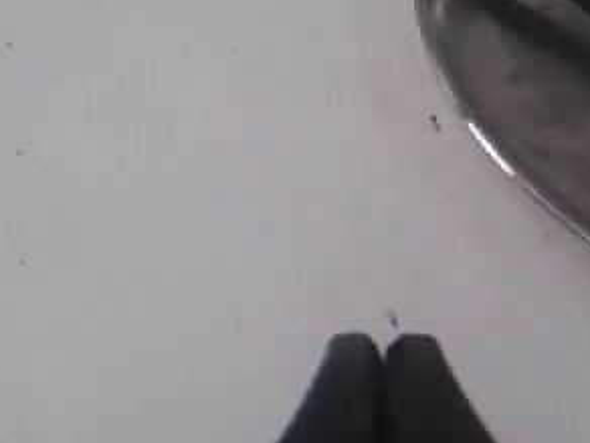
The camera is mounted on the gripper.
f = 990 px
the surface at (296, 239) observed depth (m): 0.270
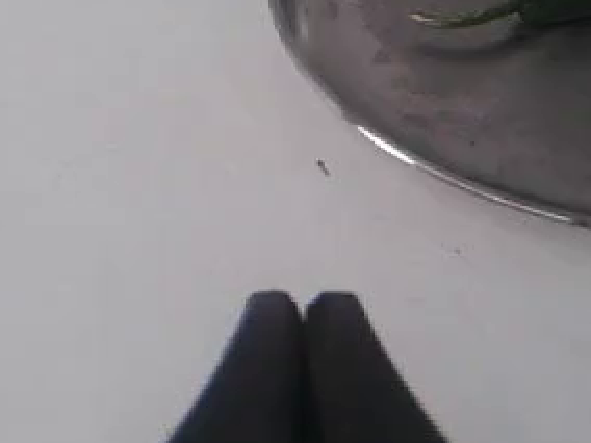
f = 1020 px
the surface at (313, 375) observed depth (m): 0.097
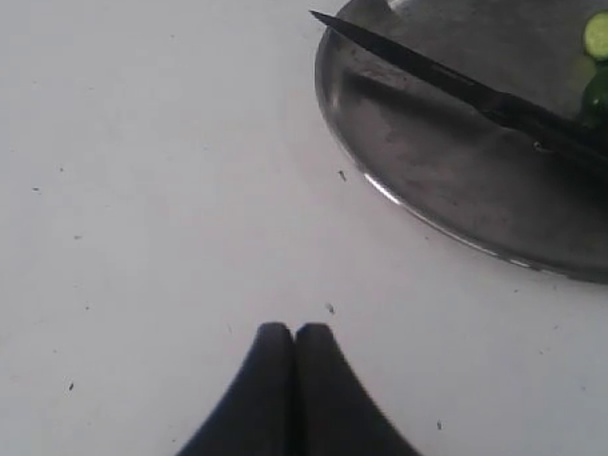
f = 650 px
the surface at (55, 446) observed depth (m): 0.216
